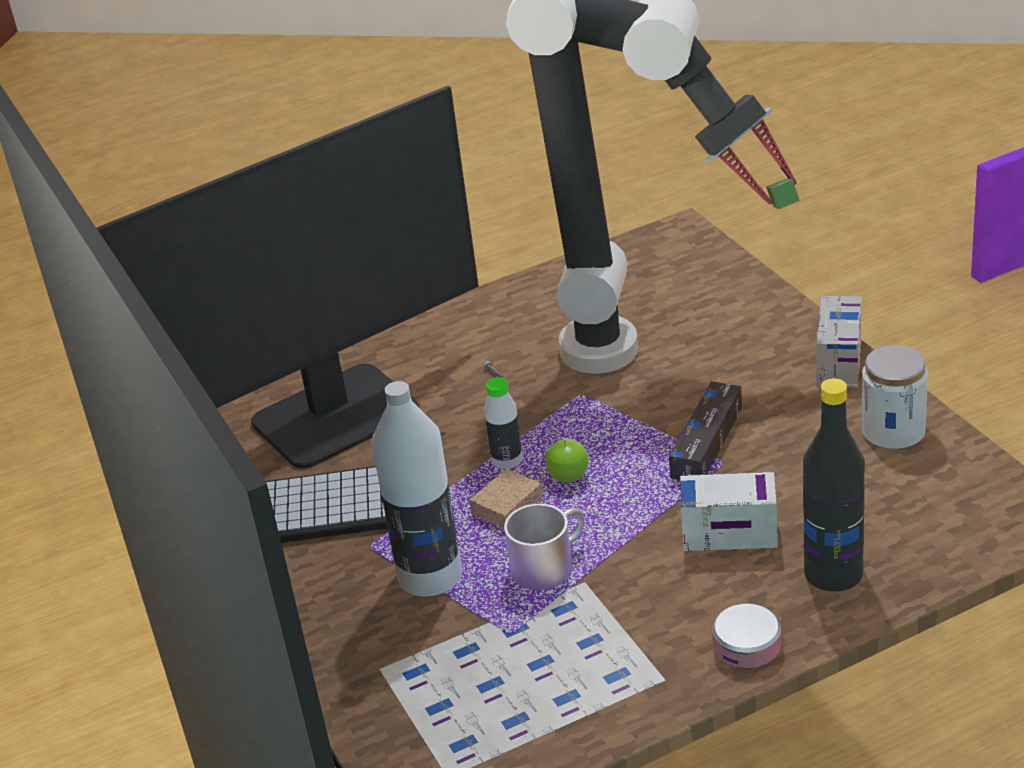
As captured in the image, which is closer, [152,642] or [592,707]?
[592,707]

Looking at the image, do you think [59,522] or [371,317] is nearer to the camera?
[371,317]

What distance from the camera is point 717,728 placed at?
7.042ft

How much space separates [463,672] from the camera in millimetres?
2235

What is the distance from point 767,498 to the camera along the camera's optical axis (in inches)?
91.53

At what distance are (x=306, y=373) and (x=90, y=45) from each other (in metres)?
3.837

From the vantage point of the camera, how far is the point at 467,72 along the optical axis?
564.3cm

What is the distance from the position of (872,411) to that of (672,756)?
3.426 ft

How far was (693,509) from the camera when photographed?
7.644ft

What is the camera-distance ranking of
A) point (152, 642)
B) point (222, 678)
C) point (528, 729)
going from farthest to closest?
point (152, 642) → point (222, 678) → point (528, 729)

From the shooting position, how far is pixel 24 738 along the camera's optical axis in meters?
3.479

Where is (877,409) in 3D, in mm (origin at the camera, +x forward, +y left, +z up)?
(2465, -507, -35)

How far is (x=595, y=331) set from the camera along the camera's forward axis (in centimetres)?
269.9

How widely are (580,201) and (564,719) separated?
2.589ft

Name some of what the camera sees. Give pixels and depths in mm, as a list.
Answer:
- jar (894, 397): 2440 mm
- box (706, 430): 2509 mm

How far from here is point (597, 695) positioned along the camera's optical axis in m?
2.179

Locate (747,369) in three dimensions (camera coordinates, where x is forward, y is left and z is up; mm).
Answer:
(2689, -357, 22)

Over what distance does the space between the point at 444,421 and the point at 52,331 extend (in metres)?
2.296
